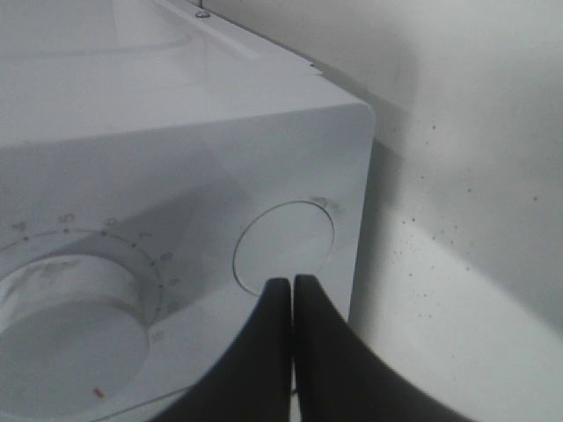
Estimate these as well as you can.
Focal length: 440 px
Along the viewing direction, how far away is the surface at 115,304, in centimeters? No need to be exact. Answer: Estimated at 10 cm.
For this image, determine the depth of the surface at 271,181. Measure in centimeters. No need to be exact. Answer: About 12 cm.
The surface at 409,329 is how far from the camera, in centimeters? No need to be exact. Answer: It's about 16 cm away.
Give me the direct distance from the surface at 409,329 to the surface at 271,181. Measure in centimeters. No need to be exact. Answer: Around 8 cm.
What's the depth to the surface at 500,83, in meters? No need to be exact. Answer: Roughly 0.11 m.
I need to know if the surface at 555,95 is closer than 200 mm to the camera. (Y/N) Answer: Y.
